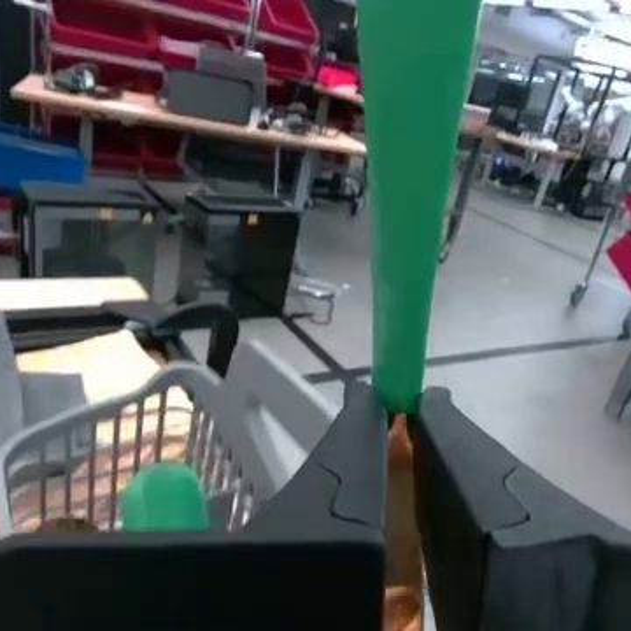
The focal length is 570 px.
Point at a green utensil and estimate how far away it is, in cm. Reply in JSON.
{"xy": [163, 498], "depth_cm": 14.7}
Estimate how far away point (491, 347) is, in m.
2.860
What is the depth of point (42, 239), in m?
2.003
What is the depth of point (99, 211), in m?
2.073
